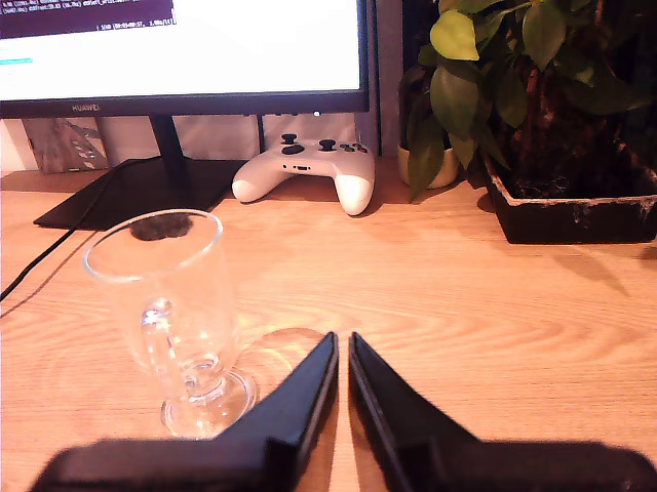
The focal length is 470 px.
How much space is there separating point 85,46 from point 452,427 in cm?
47.8

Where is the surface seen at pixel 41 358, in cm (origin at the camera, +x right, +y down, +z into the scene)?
(-20.6, 7.9, 33.0)

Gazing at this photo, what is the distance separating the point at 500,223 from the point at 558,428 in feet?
0.723

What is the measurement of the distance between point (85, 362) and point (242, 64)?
26.5 cm

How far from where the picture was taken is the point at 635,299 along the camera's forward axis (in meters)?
0.329

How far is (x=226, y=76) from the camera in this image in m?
0.410

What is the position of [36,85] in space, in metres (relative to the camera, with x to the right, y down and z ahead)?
(-0.295, -0.159, 0.464)

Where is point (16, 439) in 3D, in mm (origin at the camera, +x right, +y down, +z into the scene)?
(-185, 113, 272)

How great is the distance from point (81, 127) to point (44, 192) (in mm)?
98

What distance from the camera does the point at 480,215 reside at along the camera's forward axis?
0.450 m

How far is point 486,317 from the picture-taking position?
12.84 inches

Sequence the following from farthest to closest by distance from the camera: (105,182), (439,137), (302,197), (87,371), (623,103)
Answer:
(105,182), (302,197), (439,137), (623,103), (87,371)

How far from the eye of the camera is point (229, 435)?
0.078 m

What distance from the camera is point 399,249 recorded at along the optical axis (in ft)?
1.346

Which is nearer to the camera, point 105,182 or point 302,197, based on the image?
point 302,197

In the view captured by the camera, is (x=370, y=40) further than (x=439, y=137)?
No

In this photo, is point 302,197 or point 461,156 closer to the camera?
point 461,156

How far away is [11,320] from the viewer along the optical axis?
1.217ft

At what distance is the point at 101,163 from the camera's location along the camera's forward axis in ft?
2.124

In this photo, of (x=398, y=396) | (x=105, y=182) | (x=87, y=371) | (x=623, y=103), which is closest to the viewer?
(x=398, y=396)

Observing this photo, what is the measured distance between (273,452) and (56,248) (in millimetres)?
486

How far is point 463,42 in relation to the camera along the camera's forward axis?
351 millimetres

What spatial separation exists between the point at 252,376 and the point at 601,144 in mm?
378
